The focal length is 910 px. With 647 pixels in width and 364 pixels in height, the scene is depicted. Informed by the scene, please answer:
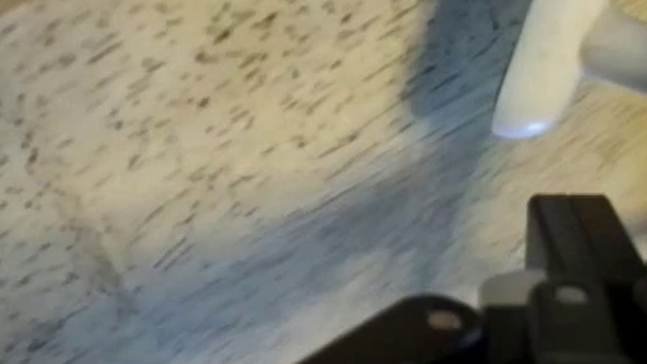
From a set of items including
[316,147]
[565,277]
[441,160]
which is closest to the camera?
[565,277]

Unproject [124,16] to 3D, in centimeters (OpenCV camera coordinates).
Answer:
(-3.0, -2.5, 13.9)

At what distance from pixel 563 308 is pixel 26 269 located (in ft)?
0.28

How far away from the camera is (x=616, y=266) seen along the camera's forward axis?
135mm

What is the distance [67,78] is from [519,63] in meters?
0.08

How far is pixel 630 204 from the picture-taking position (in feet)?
0.91

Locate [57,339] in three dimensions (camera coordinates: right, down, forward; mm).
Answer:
(-45, 27, 161)

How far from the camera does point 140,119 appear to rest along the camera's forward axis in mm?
150

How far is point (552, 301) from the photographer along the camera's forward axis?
0.12m

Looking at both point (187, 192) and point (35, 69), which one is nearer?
point (35, 69)

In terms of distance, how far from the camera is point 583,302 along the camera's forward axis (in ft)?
0.41

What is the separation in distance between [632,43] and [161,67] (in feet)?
0.27

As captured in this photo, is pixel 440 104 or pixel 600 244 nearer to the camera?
pixel 600 244

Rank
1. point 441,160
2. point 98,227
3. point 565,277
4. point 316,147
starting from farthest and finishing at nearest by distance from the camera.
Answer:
1. point 441,160
2. point 316,147
3. point 98,227
4. point 565,277

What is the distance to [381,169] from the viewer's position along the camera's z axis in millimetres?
193

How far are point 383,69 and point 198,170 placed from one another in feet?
0.14

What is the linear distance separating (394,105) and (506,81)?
0.089 feet

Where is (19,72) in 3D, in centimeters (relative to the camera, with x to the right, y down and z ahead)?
(-4.3, -1.6, 13.3)

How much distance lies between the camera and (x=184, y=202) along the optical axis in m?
0.16

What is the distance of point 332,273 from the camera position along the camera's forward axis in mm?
200

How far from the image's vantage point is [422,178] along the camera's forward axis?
0.668 feet

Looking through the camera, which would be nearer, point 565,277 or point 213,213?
point 565,277

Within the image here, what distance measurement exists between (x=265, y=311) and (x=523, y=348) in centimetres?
8.1
